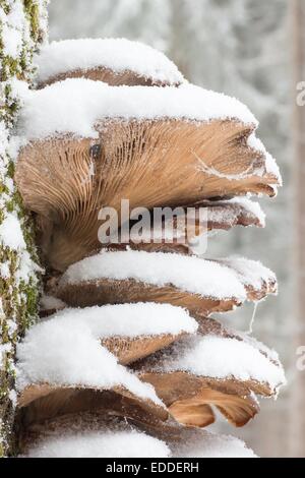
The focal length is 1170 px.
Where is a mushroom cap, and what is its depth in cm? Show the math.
Position in the image: (129, 157)
Endpoints: (15, 175), (263, 151)
Span in pixels = sqrt((263 - 15)**2 + (175 - 151)**2) = 249 px
True span ~ 12.0 cm
Depth = focal length * true span / span in pixels = 1170 * 12.0 / 249 = 56.4 cm
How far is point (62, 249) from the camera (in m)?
0.60
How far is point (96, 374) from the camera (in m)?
0.53
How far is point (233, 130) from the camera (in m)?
0.56
